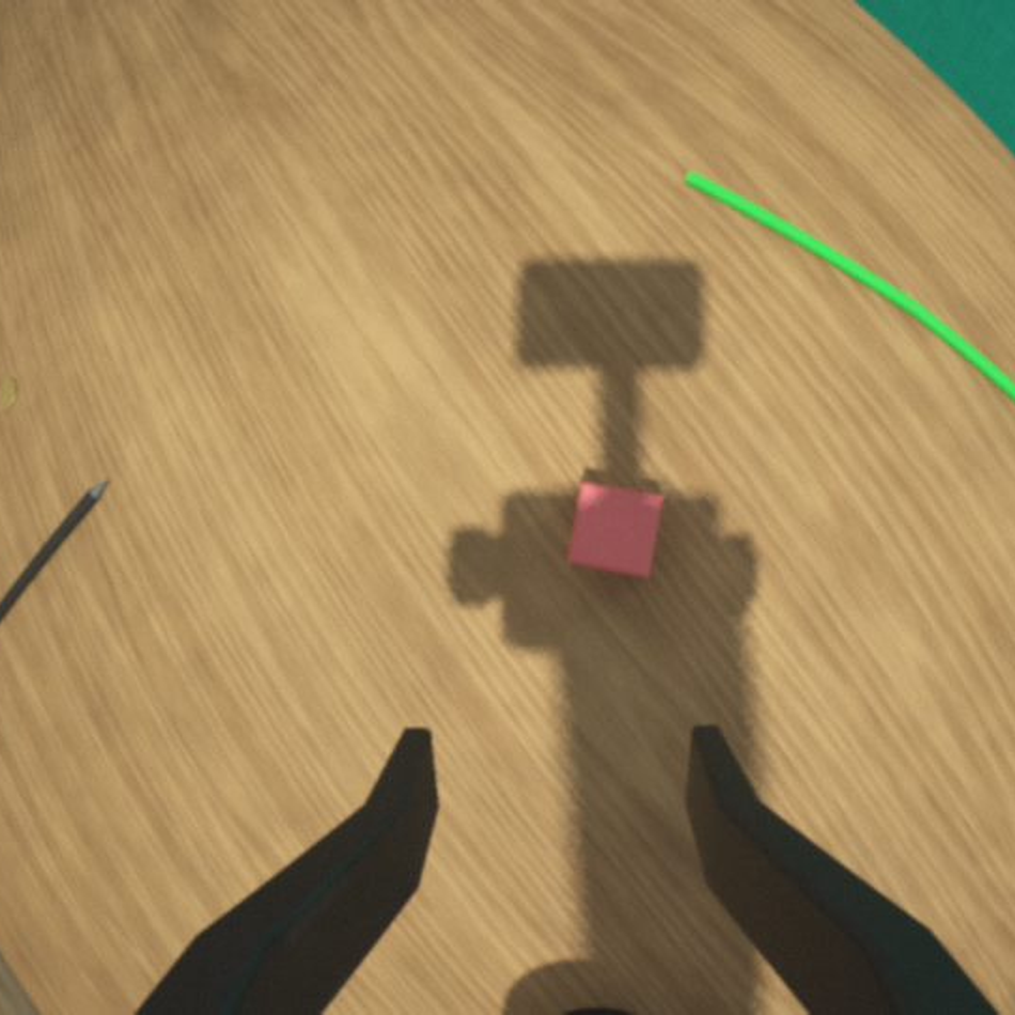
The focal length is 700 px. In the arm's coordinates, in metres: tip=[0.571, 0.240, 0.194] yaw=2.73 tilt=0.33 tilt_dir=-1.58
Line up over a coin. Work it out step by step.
Coin: pixel (6, 395)
Where the gripper would land: (607, 670)
Gap right in the image ≈ -0.337 m
Gap up in the image ≈ 0.133 m
Image right, in the arm's axes = (cos(yaw), sin(yaw)) = (cos(2.73), sin(2.73)) = (-0.916, 0.400)
Image up, in the arm's axes = (-sin(yaw), cos(yaw)) = (-0.400, -0.916)
Move = gap right · image right + gap up · image up = -0.337 · (-0.916, 0.400) + 0.133 · (-0.400, -0.916) = (0.255, -0.257) m
Goal = tip + move = (0.571, 0.240) + (0.255, -0.257) = (0.826, -0.017) m
Distance to move = √(0.255² + (-0.257)²) = 0.362 m
Already lined up (within 0.02 m)? 0.362 ≥ 0.02, so no
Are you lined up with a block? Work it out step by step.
Block: pixel (615, 529)
Where the gripper would land: (607, 670)
Gap right in the image ≈ 0.005 m
Gap up in the image ≈ 0.052 m
Image right, in the arm's axes = (cos(yaw), sin(yaw)) = (cos(2.73), sin(2.73)) = (-0.916, 0.400)
Image up, in the arm's axes = (-sin(yaw), cos(yaw)) = (-0.400, -0.916)
Move = gap right · image right + gap up · image up = 0.005 · (-0.916, 0.400) + 0.052 · (-0.400, -0.916) = (-0.025, -0.046) m
Goal = tip + move = (0.571, 0.240) + (-0.025, -0.046) = (0.546, 0.194) m
Distance to move = √((-0.025)² + (-0.046)²) = 0.052 m
Lined up (within 0.02 m)? 0.052 ≥ 0.02, so no
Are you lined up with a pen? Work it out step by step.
Pen: pixel (42, 557)
Where the gripper would land: (607, 670)
Gap right in the image ≈ -0.287 m
Gap up in the image ≈ 0.042 m
Image right, in the arm's axes = (cos(yaw), sin(yaw)) = (cos(2.73), sin(2.73)) = (-0.916, 0.400)
Image up, in the arm's axes = (-sin(yaw), cos(yaw)) = (-0.400, -0.916)
Move = gap right · image right + gap up · image up = -0.287 · (-0.916, 0.400) + 0.042 · (-0.400, -0.916) = (0.246, -0.153) m
Goal = tip + move = (0.571, 0.240) + (0.246, -0.153) = (0.817, 0.087) m
Distance to move = √(0.246² + (-0.153)²) = 0.290 m
Lined up (within 0.02 m)? 0.290 ≥ 0.02, so no
